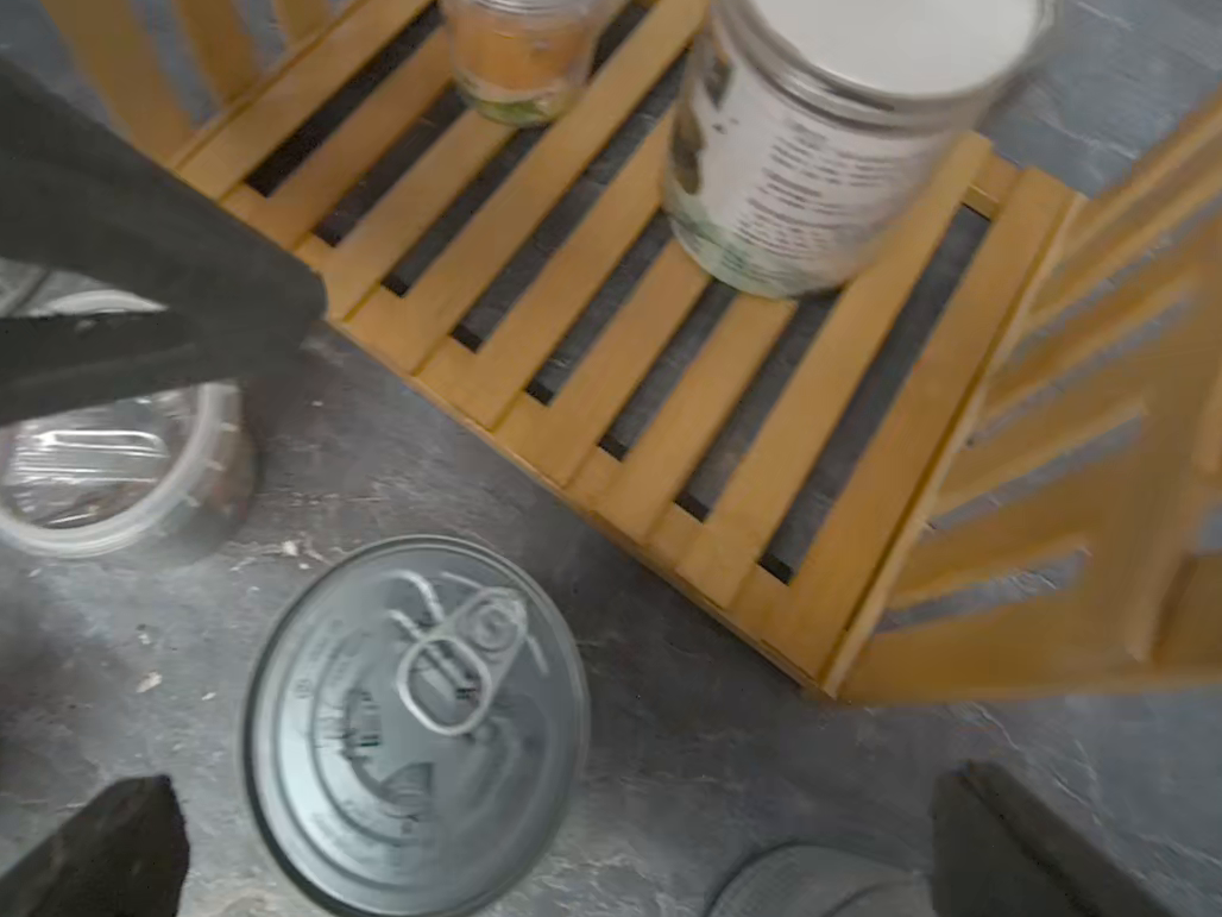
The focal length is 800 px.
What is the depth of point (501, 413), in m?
0.269
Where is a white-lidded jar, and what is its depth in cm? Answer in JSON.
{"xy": [883, 1], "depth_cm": 21.1}
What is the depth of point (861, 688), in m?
0.231
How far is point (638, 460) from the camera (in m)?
0.265
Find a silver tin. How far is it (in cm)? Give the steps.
Location: (416, 715)
Endpoints: (254, 681), (574, 785)
Apparent span = √((574 − 254)² + (785 − 681)²) = 336 px
True span ≈ 7.4 cm
Distance from the camera = focal length × true span ÷ apparent span = 800 × 7.4 ÷ 336 = 17.6 cm
